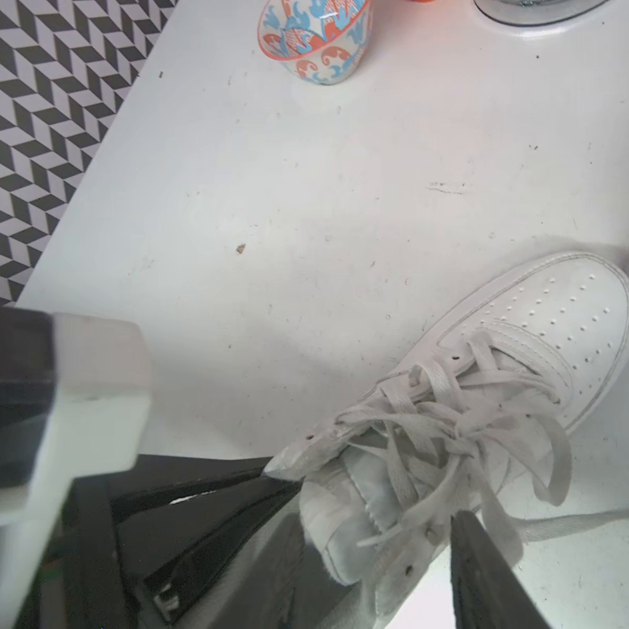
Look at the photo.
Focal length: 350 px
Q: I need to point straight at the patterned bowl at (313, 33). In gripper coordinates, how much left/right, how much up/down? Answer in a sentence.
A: Go 4.2 cm left and 17.6 cm up.
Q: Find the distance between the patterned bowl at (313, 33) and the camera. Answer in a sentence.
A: I'd say 35.8 cm.
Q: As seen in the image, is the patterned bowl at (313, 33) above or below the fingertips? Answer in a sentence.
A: In the image, the patterned bowl at (313, 33) is above the fingertips.
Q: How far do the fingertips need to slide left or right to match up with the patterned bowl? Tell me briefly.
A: 4.2 cm left, more or less.
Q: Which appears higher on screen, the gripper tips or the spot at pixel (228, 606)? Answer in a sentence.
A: The gripper tips are higher in the image.
